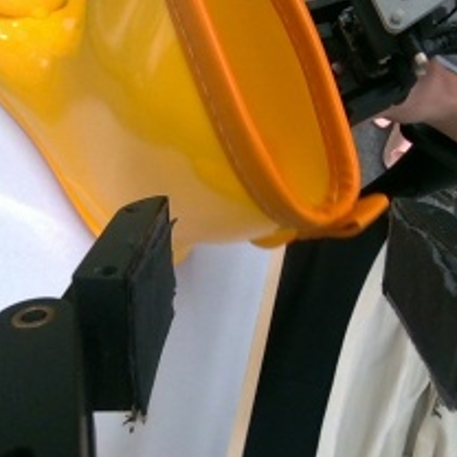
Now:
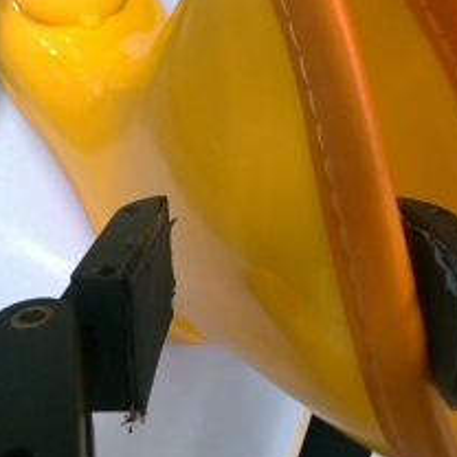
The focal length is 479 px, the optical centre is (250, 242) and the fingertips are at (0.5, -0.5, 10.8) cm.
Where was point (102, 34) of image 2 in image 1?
[50, 23]
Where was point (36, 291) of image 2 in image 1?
[15, 235]
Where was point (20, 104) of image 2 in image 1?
out of view
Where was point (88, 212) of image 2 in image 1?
[54, 171]
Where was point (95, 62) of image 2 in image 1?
[47, 45]
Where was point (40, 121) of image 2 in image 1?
[8, 98]
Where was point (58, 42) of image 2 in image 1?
[15, 31]
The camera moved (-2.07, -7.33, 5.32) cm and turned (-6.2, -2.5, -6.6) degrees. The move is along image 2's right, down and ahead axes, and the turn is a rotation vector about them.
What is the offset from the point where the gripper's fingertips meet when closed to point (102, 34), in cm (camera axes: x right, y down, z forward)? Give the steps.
Same point in image 1: (50, 23)
Lens distortion: small
Without the rotation = (50, 23) rotated by (6.2, 2.5, 6.6) degrees = (93, -61)
Shift in y = -61 - 34 = -95 px
Pixels from centre = -61 - 242 = -303 px
Depth = (focal length × move down - pixels from centre × move ahead) / shift = (479 × (-7.33) - (-303) × 5.32) / (-95) = (-3511.07 - (-1611.96)) / (-95) = -1899.11 / (-95) = 20.0 cm
Right of the camera ≈ -6.3 cm
Down from the camera ≈ -8.8 cm
Offset = (right, down, depth) - fingertips = (-6.3, -8.8, 20.0) - (0.5, -0.5, 10.8) = (-6.8, -8.3, 9.2) cm
Between the fingers? no
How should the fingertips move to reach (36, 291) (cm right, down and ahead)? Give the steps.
Same point in image 1: (15, 235)
Lens distortion: small
Without the rotation = (15, 235) rotated by (6.2, 2.5, 6.6) degrees = (43, 158)
Shift in y = 158 - 291 = -133 px
Pixels from centre = 158 - 242 = -84 px
Depth = (focal length × move down - pixels from centre × move ahead) / shift = (479 × (-7.33) - (-84) × 5.32) / (-133) = (-3511.07 - (-446.88)) / (-133) = -3064.19 / (-133) = 23.0 cm
Right of the camera = (x - centre x) × depth / focal length = (36 - 250) × 23.0 / 479 = -10.3 cm
Down from the camera = (y - centre y) × depth / focal length = (291 - 242) × 23.0 / 479 = 2.4 cm
Offset = (right, down, depth) - fingertips = (-10.3, 2.4, 23.0) - (0.5, -0.5, 10.8) = (-10.8, 2.9, 12.2) cm
Between the fingers? no
